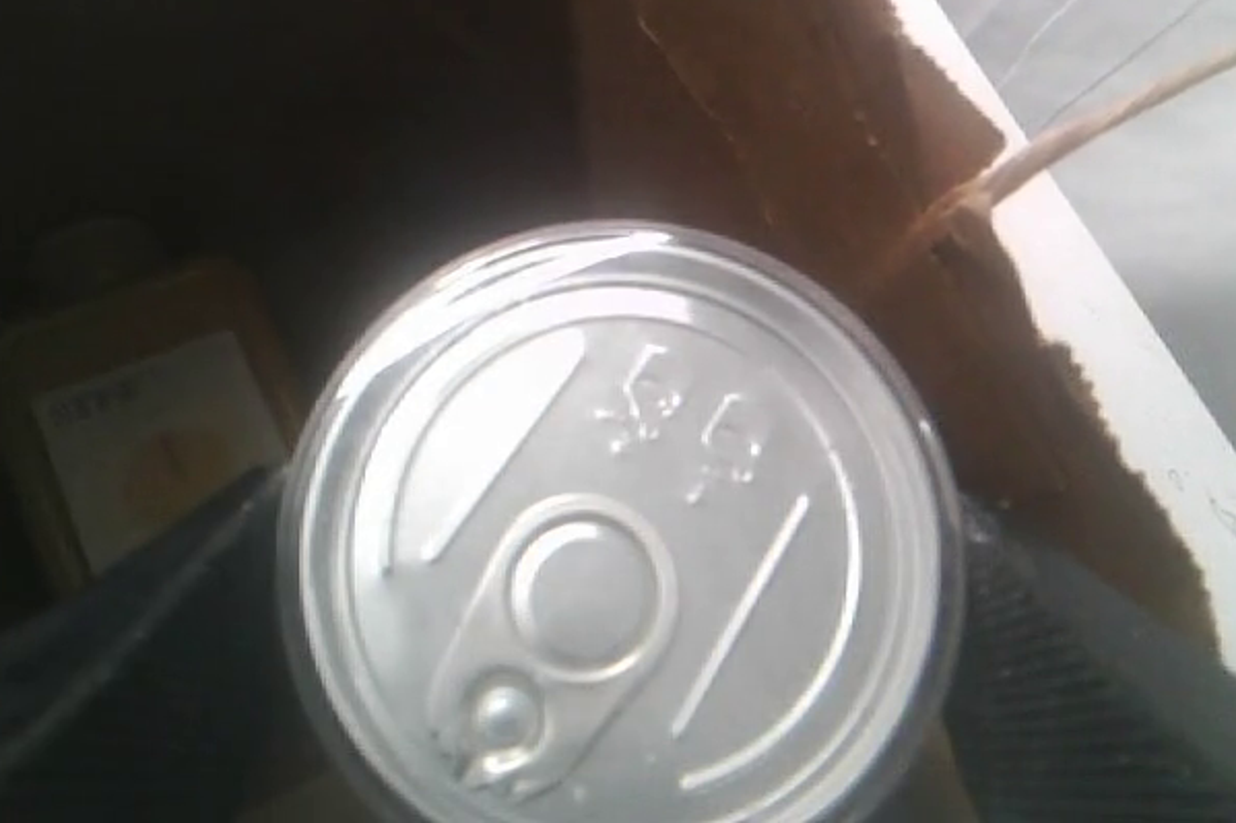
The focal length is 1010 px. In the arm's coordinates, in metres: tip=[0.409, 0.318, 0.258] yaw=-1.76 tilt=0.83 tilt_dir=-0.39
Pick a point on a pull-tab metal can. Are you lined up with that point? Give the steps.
Pull-tab metal can: at (620, 537)
Where the gripper would land if it went straight down: (622, 554)
Offset right in the image ≈ -0.008 m
Offset up in the image ≈ -0.005 m
Image right, in the arm's axes = (cos(yaw), sin(yaw)) = (cos(-1.76), sin(-1.76)) = (-0.188, -0.982)
Image up, in the arm's axes = (-sin(yaw), cos(yaw)) = (0.982, -0.188)
Move = offset right × image right + offset up × image up = -0.008 × (-0.188, -0.982) + (-0.005) × (0.982, -0.188) = (-0.003, 0.009) m
Target = tip + move = (0.409, 0.318) + (-0.003, 0.009) = (0.406, 0.327) m
Distance to move = √((-0.003)² + 0.009²) = 0.009 m
Lined up (within 0.02 m)? 0.009 < 0.02, so yes
